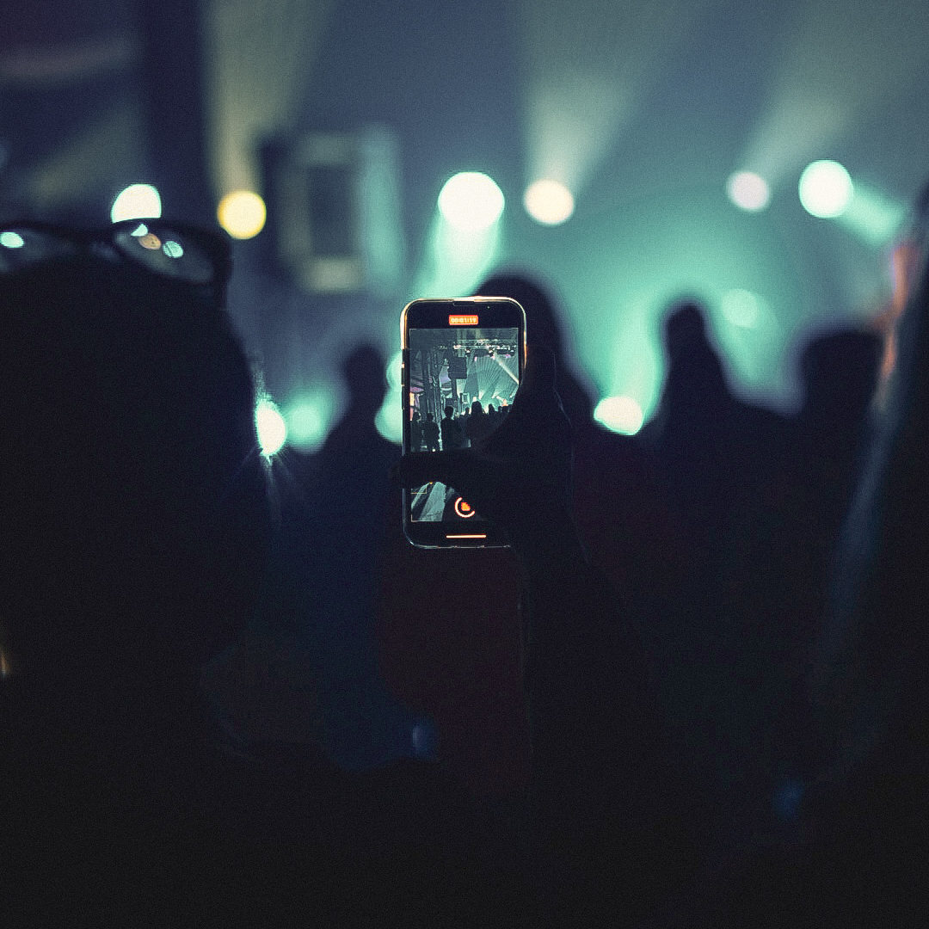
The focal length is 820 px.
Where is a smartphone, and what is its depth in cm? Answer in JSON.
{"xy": [456, 402], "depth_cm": 47.9}
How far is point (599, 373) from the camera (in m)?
0.653
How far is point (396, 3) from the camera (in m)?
0.584
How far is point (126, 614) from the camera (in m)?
0.331
